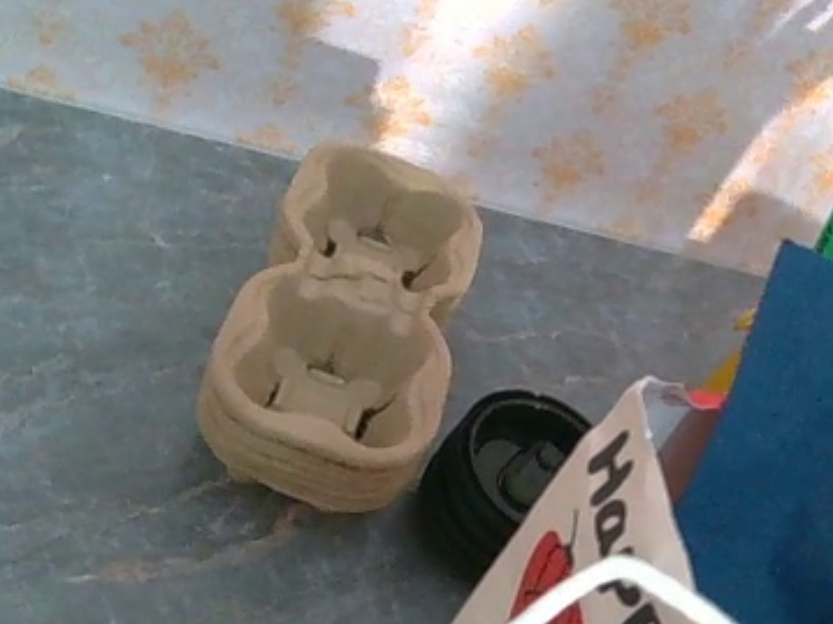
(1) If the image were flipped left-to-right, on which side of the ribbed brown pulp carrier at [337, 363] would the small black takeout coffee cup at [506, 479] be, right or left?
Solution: left
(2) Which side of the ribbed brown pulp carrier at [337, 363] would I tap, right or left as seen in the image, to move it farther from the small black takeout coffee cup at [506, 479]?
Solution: right
